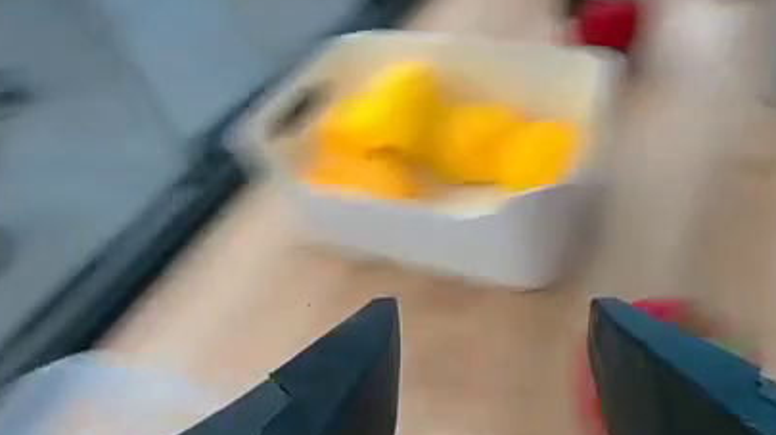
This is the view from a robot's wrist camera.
What's the biggest dimension of the yellow fruit at (478, 127)? [millimeters]
54 millimetres
How far should the jaws open to grab the yellow fruit at (478, 127)? [millimeters]
38 millimetres
Give me the direct distance from the yellow fruit at (478, 127) to the white basket at (491, 238). [millimeters]
95 millimetres
So which is further, the white basket at (491, 238) or the yellow fruit at (478, 127)?
The yellow fruit
